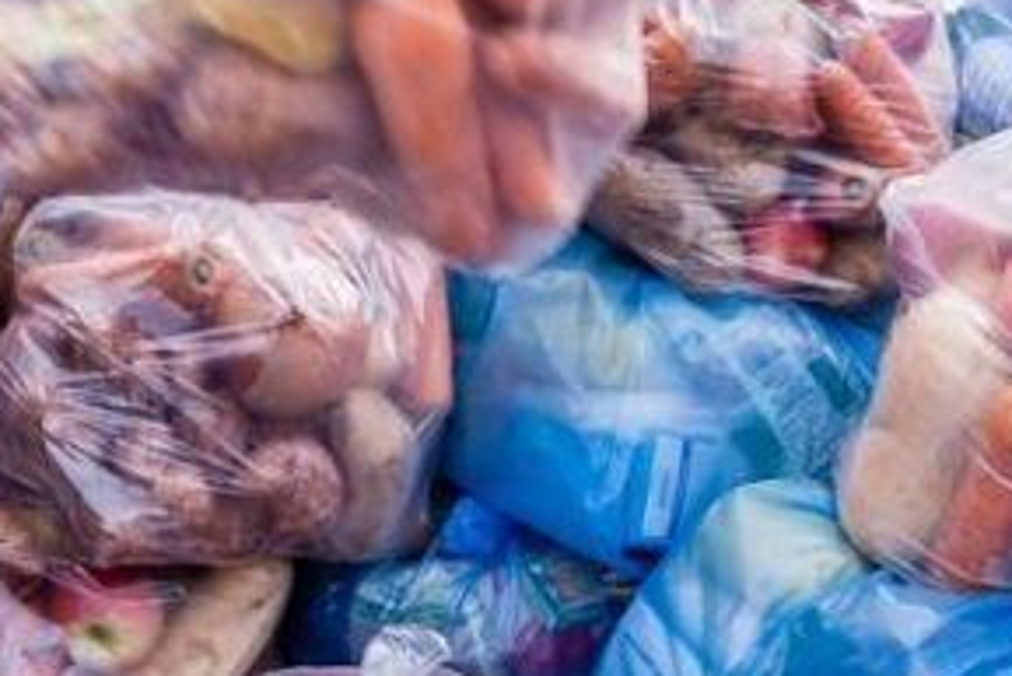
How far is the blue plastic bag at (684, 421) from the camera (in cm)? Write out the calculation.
Endpoints: (451, 293), (862, 413)
Real span ≈ 36.1 cm
Apparent span = √((862 − 451)² + (413 − 293)²) = 428 px
Focal length ≈ 2530 px
Depth = focal length × real span / apparent span = 2530 × 36.1 / 428 = 213.4 cm
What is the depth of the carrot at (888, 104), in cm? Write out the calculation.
Endpoints: (842, 44), (919, 173)
Real span ≈ 12.9 cm
Apparent span = √((919 − 842)² + (173 − 44)²) = 150 px
Depth = focal length × real span / apparent span = 2530 × 12.9 / 150 = 217.6 cm
